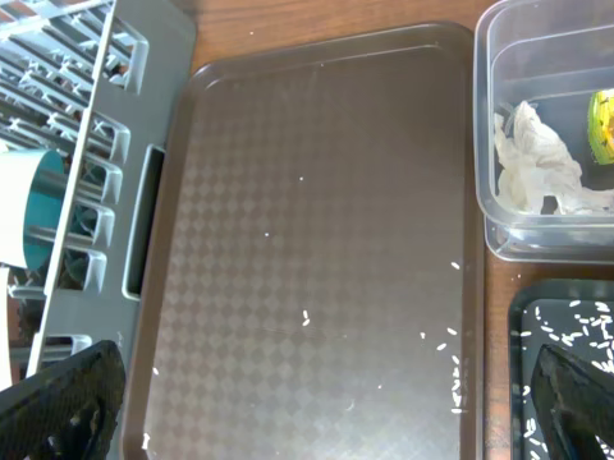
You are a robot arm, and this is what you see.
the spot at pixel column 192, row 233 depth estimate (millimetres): 401
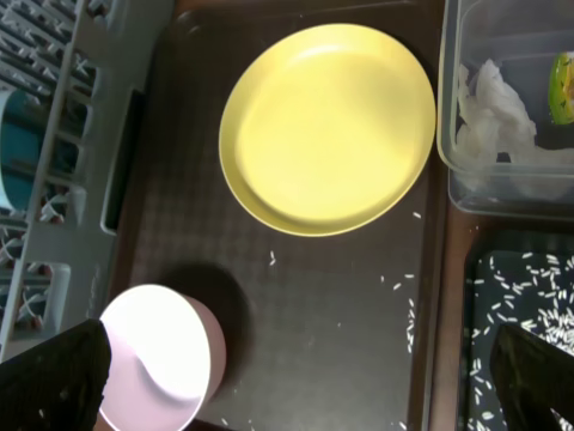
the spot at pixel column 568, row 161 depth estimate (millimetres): 257
